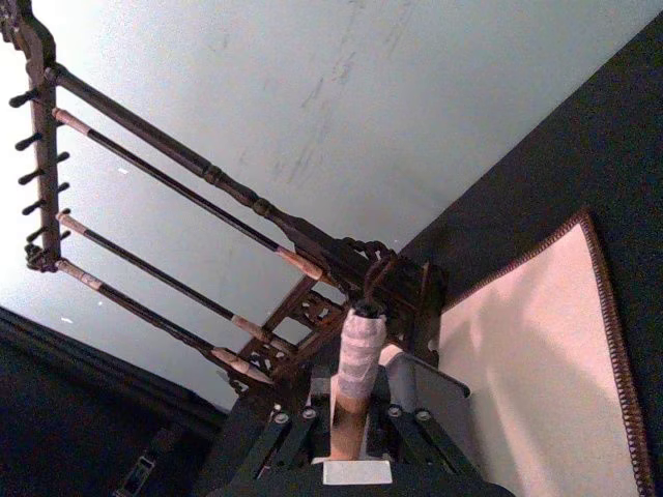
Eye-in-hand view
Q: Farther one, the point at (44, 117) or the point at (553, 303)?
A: point at (44, 117)
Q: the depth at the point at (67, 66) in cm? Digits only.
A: 46.3
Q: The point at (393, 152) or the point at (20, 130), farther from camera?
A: point at (20, 130)
